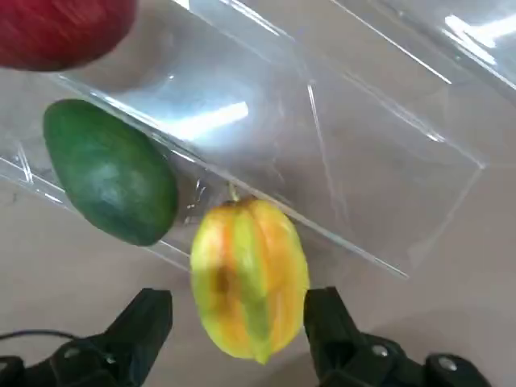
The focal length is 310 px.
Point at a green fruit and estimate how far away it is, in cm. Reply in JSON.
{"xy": [115, 177], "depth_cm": 16.3}
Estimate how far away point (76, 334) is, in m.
0.264
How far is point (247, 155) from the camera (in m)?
0.250
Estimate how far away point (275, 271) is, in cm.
17.9
